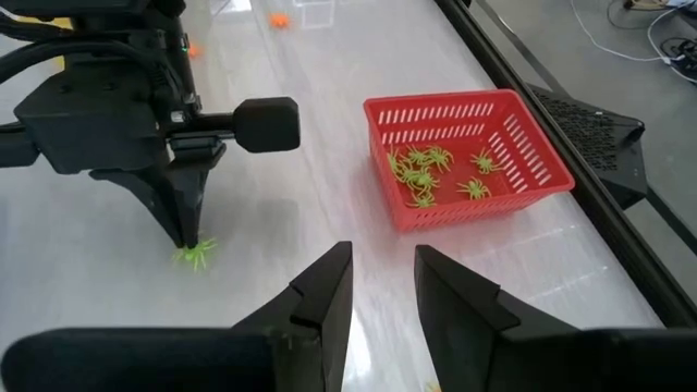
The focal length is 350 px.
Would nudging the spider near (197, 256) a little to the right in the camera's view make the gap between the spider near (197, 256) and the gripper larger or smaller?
smaller

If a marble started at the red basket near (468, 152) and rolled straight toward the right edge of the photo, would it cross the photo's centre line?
no

